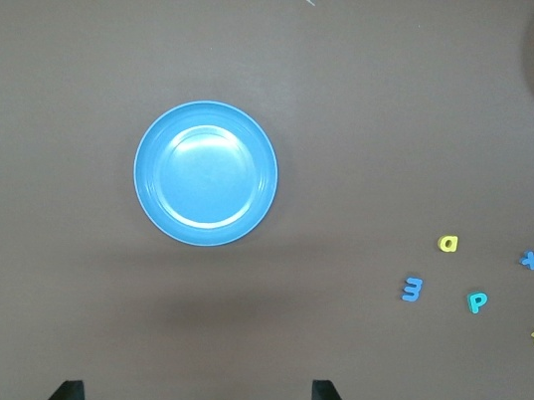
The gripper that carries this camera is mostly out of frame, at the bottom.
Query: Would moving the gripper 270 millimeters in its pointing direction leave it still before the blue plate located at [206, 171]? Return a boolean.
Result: true
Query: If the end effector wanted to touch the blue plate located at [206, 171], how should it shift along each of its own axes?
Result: 15 millimeters to the left, 129 millimeters up, 395 millimeters forward
